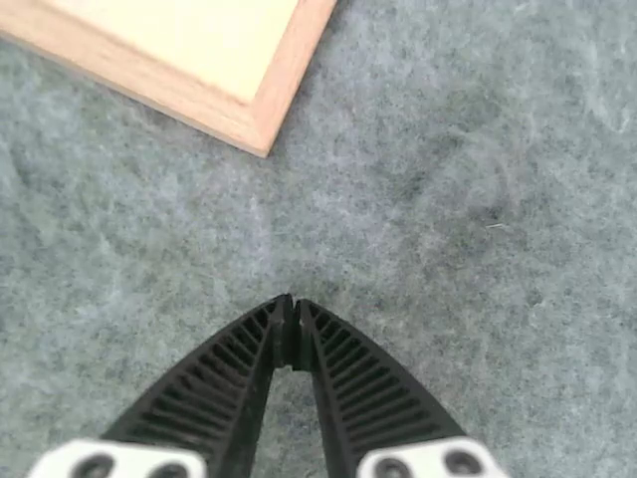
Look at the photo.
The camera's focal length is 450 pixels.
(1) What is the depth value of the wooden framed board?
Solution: 5.1 inches
